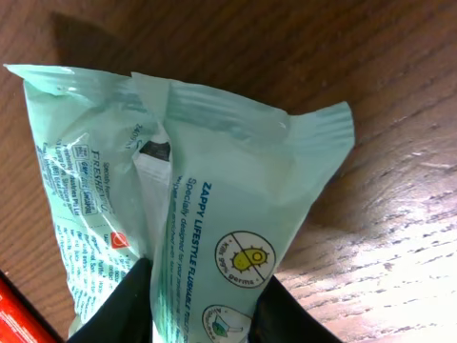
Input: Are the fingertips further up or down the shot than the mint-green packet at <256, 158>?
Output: Down.
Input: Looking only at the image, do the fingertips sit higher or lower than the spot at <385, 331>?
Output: Higher.
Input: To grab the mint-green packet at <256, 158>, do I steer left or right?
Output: Right.
